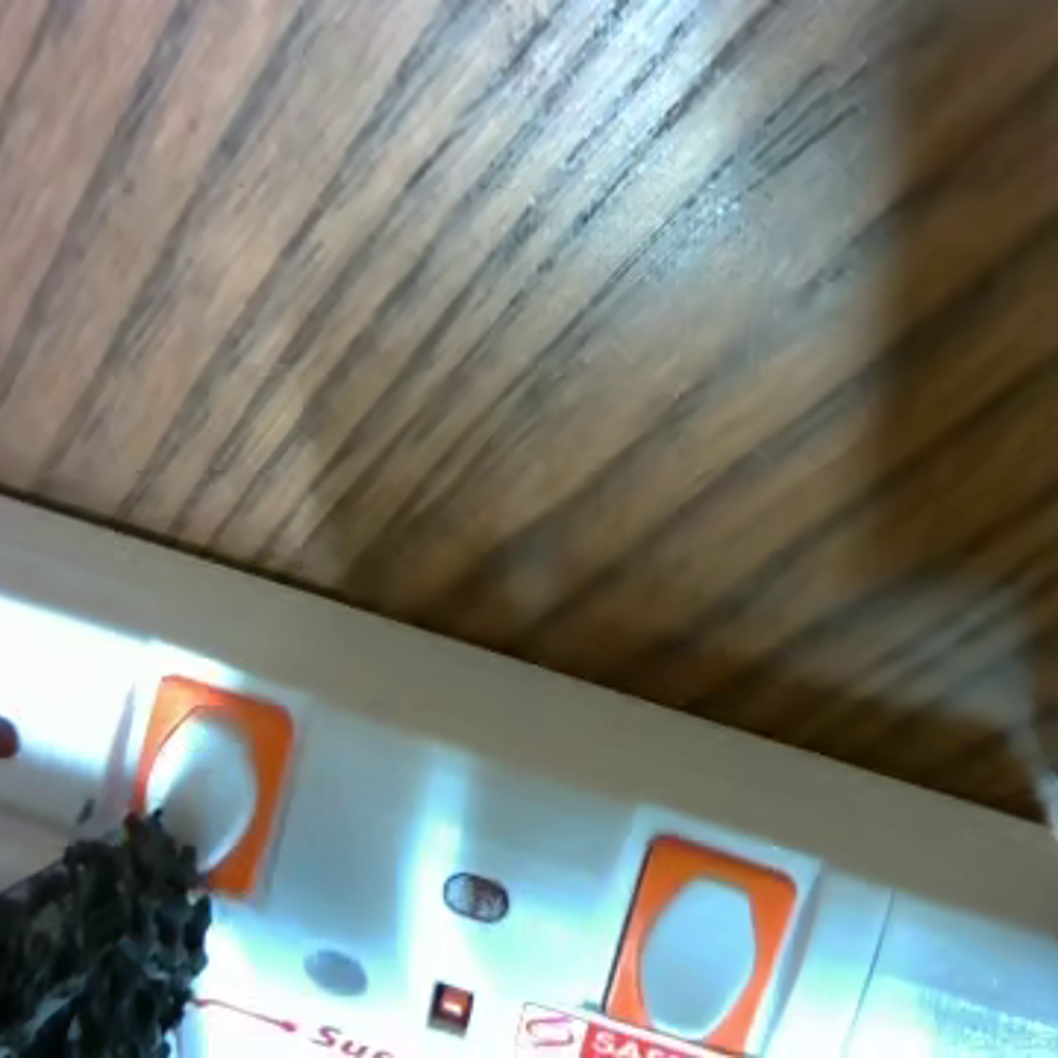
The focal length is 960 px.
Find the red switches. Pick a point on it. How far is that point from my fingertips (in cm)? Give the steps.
Where the fingertips would meet: pixel (667, 876), depth ≈ 9.5 cm
Red switches: pixel (695, 938), depth ≈ 9.6 cm
Ahead = object depth − fingertip depth = 9.6 − 9.5 = 0.1 cm
Right of the fingertips ≈ 0.3 cm
Down from the fingertips ≈ 0.7 cm
Distance = √(ahead² + right² + down²) = √(0.1² + 0.3² + 0.7²) = 0.8 cm
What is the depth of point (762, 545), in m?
0.10
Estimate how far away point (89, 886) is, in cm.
7.7
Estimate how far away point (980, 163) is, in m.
0.08
